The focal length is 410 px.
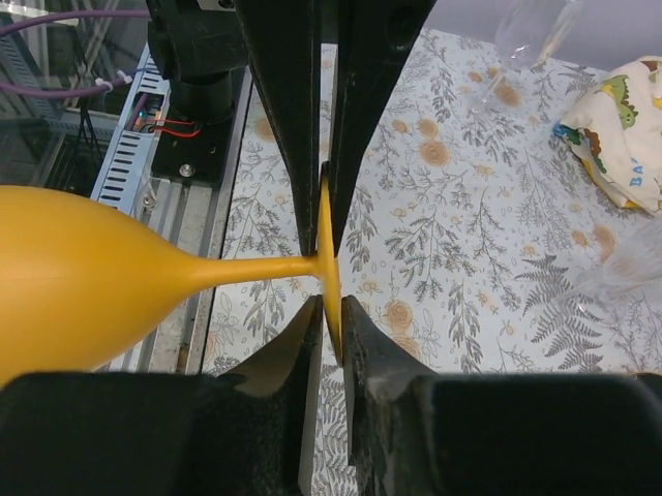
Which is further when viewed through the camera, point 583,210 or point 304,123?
point 583,210

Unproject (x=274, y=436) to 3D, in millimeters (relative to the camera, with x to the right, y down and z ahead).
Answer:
(-7, 23, 50)

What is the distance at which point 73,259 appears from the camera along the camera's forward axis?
0.127m

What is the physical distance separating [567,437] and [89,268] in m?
0.138

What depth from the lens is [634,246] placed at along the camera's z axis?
33.5 cm

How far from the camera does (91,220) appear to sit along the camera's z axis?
5.41 inches

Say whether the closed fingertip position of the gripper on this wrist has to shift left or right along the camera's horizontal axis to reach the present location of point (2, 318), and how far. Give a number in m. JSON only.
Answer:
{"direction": "left", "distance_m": 0.097}

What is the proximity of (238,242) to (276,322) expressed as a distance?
3.53 inches

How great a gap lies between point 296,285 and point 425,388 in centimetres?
36.4

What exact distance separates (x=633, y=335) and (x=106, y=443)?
56.1 cm

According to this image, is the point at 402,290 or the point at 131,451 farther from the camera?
the point at 402,290

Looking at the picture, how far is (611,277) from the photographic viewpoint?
14.39 inches

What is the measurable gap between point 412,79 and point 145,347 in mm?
470

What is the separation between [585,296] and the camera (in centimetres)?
46.4

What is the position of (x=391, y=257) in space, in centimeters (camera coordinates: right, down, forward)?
(6.0, 0.5, 43.1)

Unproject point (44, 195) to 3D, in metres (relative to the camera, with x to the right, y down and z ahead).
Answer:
(-0.099, -0.019, 0.137)

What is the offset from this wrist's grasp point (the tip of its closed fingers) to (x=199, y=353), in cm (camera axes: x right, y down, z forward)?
(-11.7, 6.9, 20.1)

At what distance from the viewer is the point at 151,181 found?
40.8 cm

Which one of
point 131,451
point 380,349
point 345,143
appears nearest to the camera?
point 131,451

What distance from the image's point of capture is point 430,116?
534 mm

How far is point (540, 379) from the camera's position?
34mm

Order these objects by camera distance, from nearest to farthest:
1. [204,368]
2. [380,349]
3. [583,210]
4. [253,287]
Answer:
[380,349] < [204,368] < [253,287] < [583,210]

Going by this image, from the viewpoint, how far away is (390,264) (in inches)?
16.83

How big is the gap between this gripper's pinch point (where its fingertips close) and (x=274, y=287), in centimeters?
24.7

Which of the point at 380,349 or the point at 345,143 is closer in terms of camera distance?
the point at 380,349

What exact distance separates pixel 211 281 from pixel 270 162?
32.0 cm

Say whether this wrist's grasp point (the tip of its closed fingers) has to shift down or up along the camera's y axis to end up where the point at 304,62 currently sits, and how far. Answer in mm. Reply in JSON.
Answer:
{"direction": "up", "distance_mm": 64}
